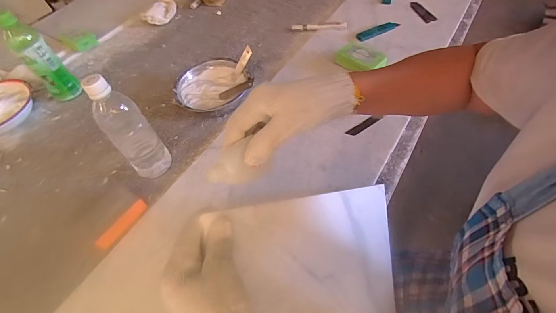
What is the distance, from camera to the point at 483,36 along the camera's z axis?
230.5 cm

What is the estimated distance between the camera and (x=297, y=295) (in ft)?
1.17

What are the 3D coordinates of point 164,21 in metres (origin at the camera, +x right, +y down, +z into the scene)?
(-0.330, -0.392, 0.870)

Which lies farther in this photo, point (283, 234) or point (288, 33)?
point (288, 33)

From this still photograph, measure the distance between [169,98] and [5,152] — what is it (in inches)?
13.81

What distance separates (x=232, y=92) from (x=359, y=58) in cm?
28.2

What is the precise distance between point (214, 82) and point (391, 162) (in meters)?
0.41

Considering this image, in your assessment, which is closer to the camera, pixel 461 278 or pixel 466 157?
pixel 461 278

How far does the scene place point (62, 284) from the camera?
17.57 inches

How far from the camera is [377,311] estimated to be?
0.45 m

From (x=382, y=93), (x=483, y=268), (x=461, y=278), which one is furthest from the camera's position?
(x=382, y=93)

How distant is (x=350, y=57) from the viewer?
2.143 feet

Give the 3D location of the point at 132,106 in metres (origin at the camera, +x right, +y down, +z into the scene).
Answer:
(-0.231, -0.079, 0.477)

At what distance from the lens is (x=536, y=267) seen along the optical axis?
0.642 ft

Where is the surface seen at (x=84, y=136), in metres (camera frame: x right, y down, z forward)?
(-0.409, -0.042, 0.635)

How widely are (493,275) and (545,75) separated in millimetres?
172

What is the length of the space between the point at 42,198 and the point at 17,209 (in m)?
0.04

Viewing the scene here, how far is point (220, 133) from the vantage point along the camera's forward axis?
597 mm

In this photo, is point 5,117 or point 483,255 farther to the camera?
point 5,117

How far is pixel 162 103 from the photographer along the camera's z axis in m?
0.67

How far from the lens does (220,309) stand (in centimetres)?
23.4

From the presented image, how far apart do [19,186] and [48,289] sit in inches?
9.24

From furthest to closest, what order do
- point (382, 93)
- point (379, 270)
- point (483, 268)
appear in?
point (379, 270) > point (382, 93) > point (483, 268)
